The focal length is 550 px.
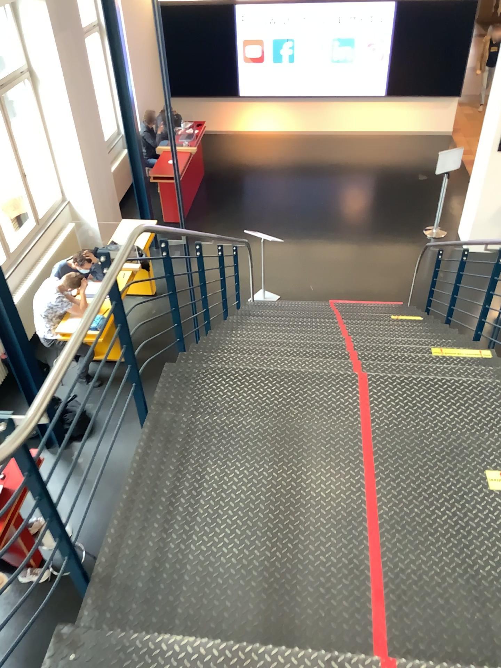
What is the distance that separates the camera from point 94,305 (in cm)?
205

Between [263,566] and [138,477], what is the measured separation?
723mm

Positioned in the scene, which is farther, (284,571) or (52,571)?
(284,571)

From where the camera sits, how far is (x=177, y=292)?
369 cm

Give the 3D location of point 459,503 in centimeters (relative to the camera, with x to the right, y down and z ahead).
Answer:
(92, 77, 242)

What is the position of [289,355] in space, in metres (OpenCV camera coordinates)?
(0.25, 0.17, 3.44)

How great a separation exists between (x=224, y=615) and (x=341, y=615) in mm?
439

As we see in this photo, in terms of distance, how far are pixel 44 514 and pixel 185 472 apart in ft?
2.54

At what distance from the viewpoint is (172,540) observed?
234cm

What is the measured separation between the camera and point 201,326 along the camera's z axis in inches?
172

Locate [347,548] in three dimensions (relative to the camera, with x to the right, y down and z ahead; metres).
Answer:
(0.40, 0.91, 2.28)

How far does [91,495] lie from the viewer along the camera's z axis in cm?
241

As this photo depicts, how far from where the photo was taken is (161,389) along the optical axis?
311cm

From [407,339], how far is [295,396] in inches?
62.8

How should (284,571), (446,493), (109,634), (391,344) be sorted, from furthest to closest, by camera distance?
(391,344) → (446,493) → (284,571) → (109,634)

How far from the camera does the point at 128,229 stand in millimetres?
2492

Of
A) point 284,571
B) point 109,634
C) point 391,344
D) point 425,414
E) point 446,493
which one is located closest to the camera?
point 109,634

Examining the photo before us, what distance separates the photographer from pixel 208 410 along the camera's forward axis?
9.57 ft

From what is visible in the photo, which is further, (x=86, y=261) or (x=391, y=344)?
(x=391, y=344)

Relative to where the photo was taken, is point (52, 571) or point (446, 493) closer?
point (52, 571)

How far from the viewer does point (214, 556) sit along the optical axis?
7.46 feet

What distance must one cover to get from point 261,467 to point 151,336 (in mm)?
992

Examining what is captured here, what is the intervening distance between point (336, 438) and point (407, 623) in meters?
0.89
